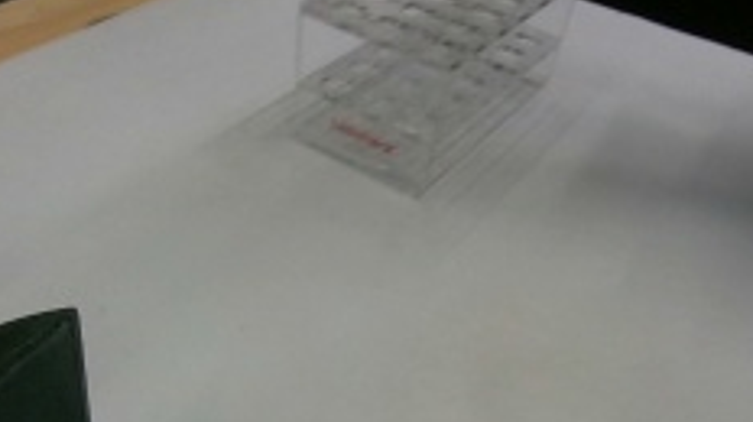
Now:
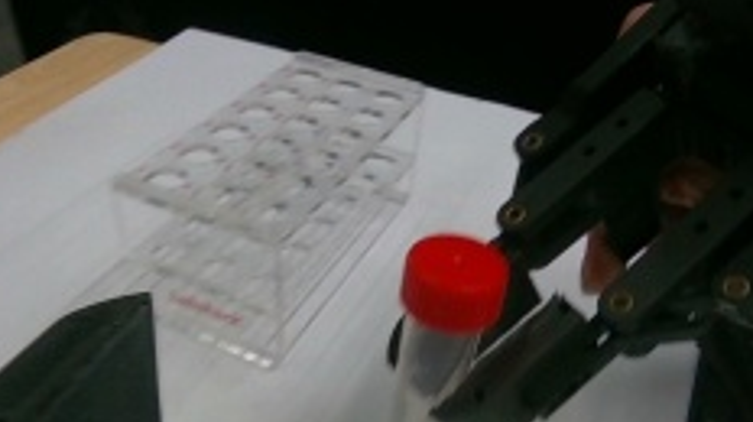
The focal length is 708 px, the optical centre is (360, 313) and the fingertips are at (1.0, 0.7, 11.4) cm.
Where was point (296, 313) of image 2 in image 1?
[439, 158]
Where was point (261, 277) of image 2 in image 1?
[422, 112]
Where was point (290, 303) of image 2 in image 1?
[438, 145]
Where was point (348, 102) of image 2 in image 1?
out of view
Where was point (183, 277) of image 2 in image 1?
[348, 108]
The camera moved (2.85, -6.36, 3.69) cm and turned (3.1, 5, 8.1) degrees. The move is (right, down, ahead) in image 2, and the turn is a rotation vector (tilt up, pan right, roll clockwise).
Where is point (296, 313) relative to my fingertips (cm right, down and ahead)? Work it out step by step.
Match in image 1: (439, 158)
Lens distortion: small
With the camera's turn undone = (439, 158) rotated by (-3.1, -5, -8.1) degrees = (357, 193)
Disparity in y = 193 - 313 = -120 px
Pixels from centre = 193 - 313 = -120 px
Depth = (focal length * move down - pixels from centre * move ahead) / disparity = (708 * (-6.36) - (-120) * 3.69) / (-120) = (-4502.88 - (-442.8)) / (-120) = -4060.08 / (-120) = 33.8 cm
Right of the camera = (x - centre x) * depth / focal length = (296 - 360) * 33.8 / 708 = -3.1 cm
Down from the camera = (y - centre y) * depth / focal length = (313 - 313) * 33.8 / 708 = 0.0 cm
From the fingertips = (right, down, depth) - fingertips = (-3.1, 0.0, 33.8) - (1.0, 0.7, 11.4) = (-4.1, -0.7, 22.4) cm
Would closing now pinch that exact spot? no
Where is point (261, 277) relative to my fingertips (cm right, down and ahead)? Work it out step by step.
Match in image 1: (422, 112)
Lens distortion: small
With the camera's turn undone = (422, 112) rotated by (-3.1, -5, -8.1) degrees = (334, 151)
Disparity in y = 151 - 277 = -126 px
Pixels from centre = 151 - 313 = -162 px
Depth = (focal length * move down - pixels from centre * move ahead) / disparity = (708 * (-6.36) - (-162) * 3.69) / (-126) = (-4502.88 - (-597.78)) / (-126) = -3905.1 / (-126) = 31.0 cm
Right of the camera = (x - centre x) * depth / focal length = (261 - 360) * 31.0 / 708 = -4.3 cm
Down from the camera = (y - centre y) * depth / focal length = (277 - 313) * 31.0 / 708 = -1.6 cm
From the fingertips = (right, down, depth) - fingertips = (-4.3, -1.6, 31.0) - (1.0, 0.7, 11.4) = (-5.3, -2.3, 19.6) cm
Would closing now pinch that exact spot? no
